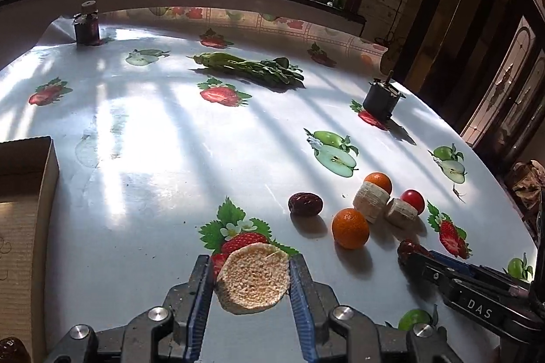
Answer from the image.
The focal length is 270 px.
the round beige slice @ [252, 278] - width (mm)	31
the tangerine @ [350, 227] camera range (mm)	213
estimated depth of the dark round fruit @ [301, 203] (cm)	22.9
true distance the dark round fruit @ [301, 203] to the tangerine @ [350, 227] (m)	0.047
